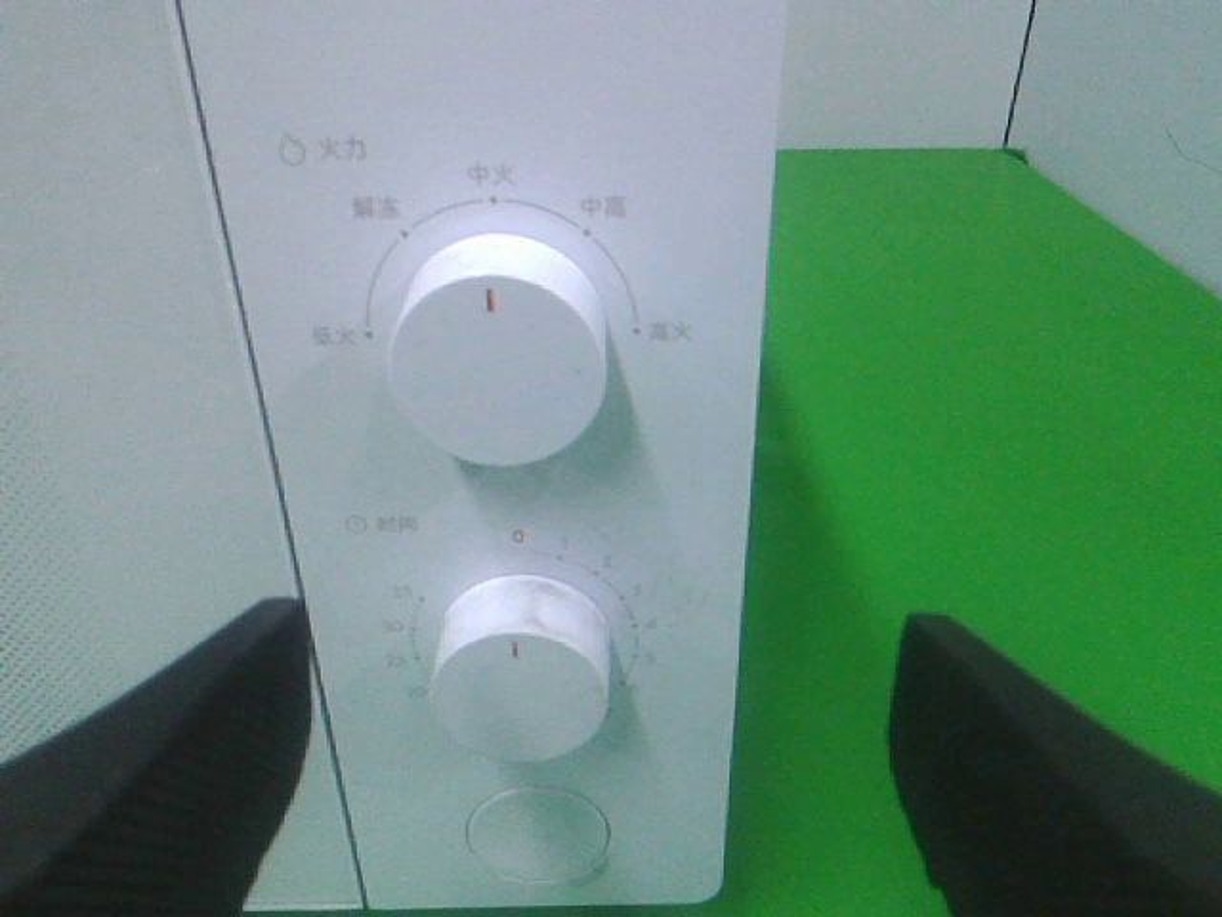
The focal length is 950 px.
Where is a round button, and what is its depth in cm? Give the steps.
Location: (537, 833)
Opposite edges: (466, 836), (610, 836)
Span in the image = 610 − 466 = 144 px
Actual span ≈ 3.5 cm
Depth = focal length × actual span / span in the image = 950 × 3.5 / 144 = 23.1 cm
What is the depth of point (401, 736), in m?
0.219
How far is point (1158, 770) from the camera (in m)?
0.086
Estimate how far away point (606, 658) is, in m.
0.197
